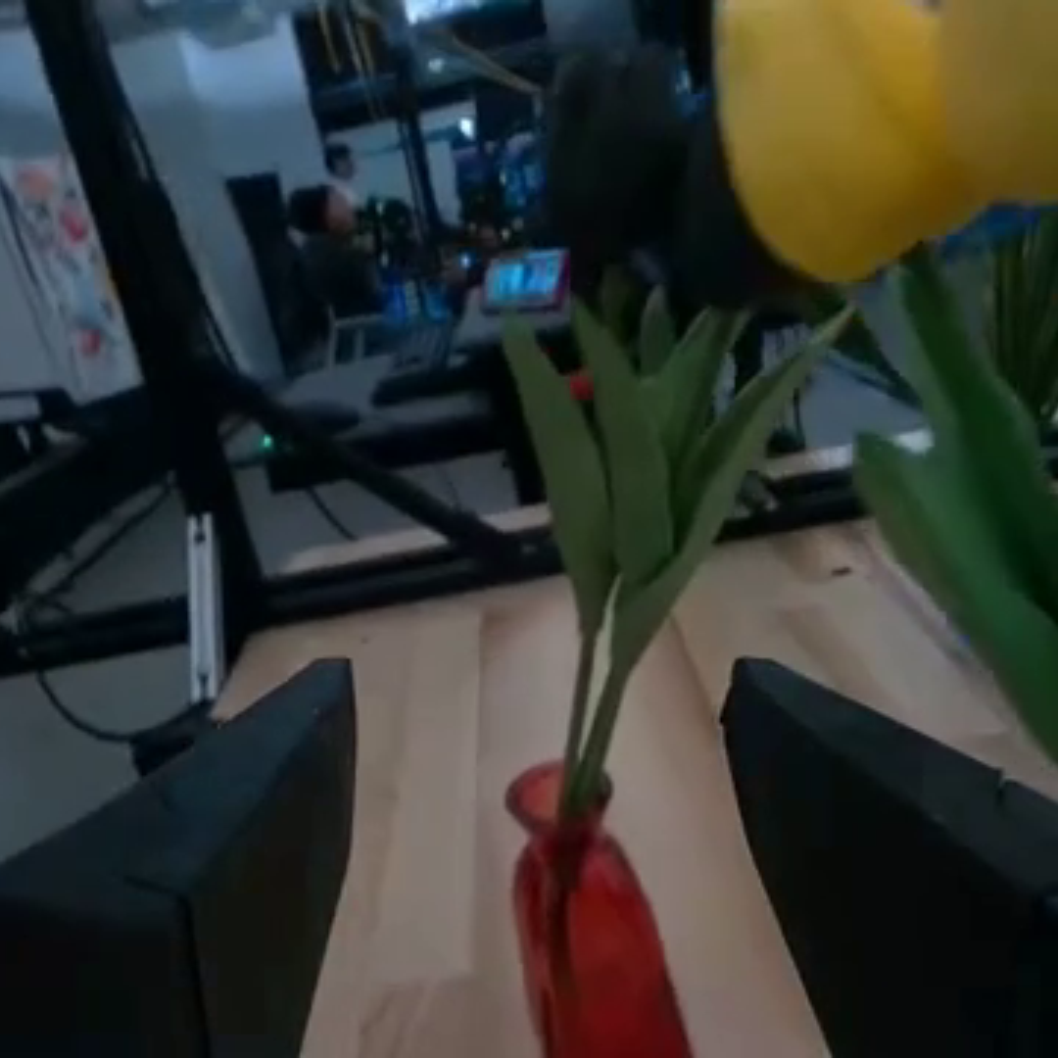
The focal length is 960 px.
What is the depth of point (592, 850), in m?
0.320
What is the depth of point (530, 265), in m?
1.227
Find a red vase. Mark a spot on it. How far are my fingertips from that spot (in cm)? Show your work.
Where the fingertips would meet: pixel (554, 696), depth ≈ 10.9 cm
Red vase: pixel (601, 985), depth ≈ 32.3 cm
Ahead = object depth - fingertip depth = 32.3 - 10.9 = 21.4 cm
Right of the fingertips ≈ 3.7 cm
Down from the fingertips ≈ 13.5 cm
Total distance = √(ahead² + right² + down²) = √(21.4² + 3.7² + 13.5²) = 25.6 cm
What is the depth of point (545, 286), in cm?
117.3
